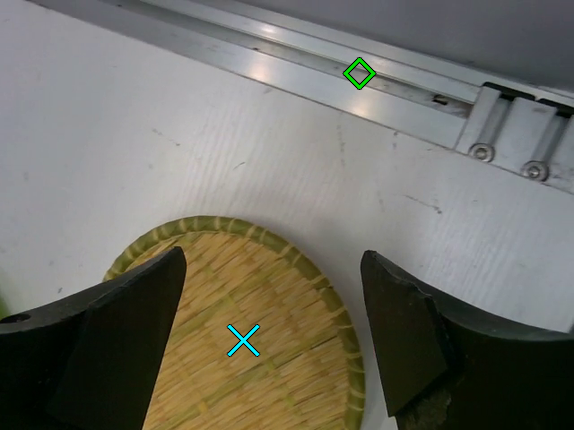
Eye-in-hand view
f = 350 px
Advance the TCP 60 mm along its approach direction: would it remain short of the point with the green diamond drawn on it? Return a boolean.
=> true
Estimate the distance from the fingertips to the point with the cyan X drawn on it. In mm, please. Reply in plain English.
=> Something like 83 mm.
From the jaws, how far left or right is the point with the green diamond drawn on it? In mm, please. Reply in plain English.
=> Around 49 mm right.
